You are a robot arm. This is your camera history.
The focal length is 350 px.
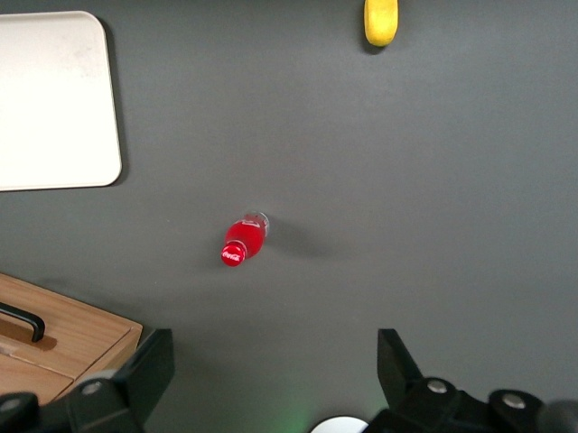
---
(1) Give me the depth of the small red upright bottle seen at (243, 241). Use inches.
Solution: Around 17.4 inches
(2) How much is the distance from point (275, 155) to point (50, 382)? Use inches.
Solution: Around 17.4 inches
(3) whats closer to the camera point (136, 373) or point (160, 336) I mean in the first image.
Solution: Point (136, 373)
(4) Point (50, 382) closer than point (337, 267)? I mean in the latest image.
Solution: Yes
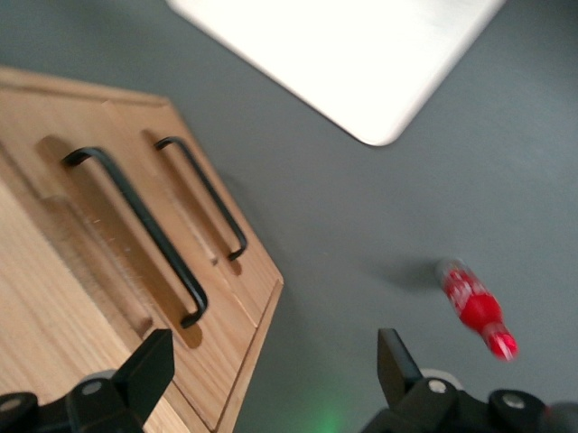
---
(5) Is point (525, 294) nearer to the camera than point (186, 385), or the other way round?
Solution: Point (186, 385)
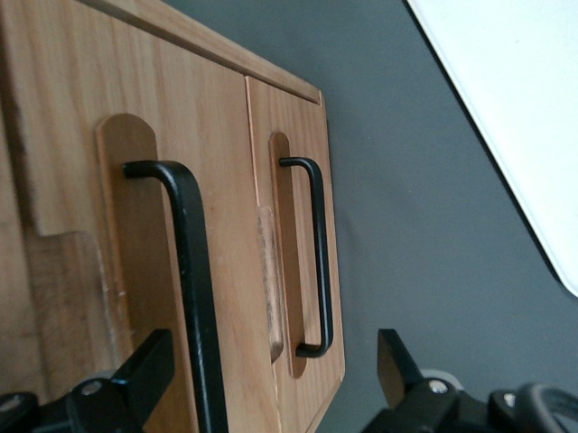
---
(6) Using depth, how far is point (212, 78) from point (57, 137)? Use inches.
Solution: Around 4.4 inches
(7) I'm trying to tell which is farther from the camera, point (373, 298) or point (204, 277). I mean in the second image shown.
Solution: Point (373, 298)
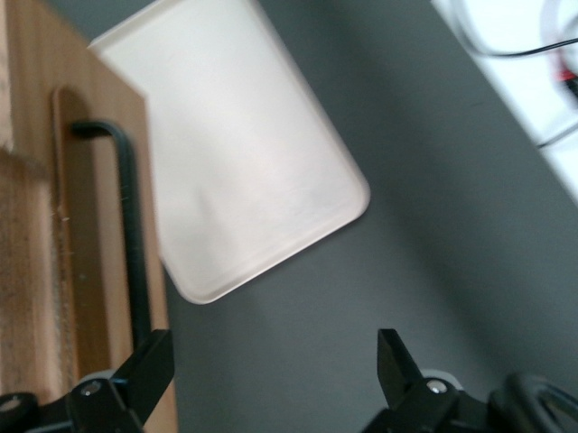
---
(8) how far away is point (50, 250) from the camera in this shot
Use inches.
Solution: Around 6.9 inches
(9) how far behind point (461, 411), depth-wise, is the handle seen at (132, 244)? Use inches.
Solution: Around 4.6 inches
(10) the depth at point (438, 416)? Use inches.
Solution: Around 3.2 inches
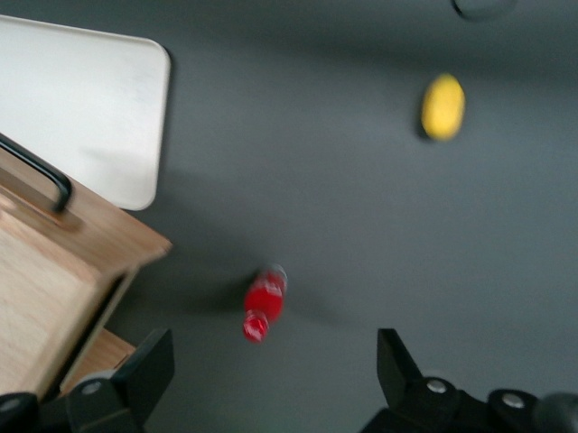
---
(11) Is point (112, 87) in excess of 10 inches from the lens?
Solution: Yes
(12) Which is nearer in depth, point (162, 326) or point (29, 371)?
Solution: Point (29, 371)
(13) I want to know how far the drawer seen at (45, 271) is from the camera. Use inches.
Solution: Around 9.3 inches
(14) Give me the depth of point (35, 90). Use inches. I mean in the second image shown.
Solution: Around 11.2 inches
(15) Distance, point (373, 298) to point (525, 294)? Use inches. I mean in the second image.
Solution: Around 9.2 inches
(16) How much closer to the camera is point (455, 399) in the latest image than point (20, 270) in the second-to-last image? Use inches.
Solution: 3.1 inches
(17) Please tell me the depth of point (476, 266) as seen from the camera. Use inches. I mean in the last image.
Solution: Around 22.7 inches
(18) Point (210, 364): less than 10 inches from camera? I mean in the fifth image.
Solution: No
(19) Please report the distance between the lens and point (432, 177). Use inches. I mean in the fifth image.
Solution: Around 22.0 inches
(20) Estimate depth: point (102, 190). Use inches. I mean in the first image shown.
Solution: Around 23.3 inches
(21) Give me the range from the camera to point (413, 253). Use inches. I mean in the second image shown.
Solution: Around 21.5 inches
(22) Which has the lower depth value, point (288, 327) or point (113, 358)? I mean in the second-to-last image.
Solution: Point (113, 358)
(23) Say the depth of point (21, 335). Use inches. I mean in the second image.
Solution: Around 9.6 inches
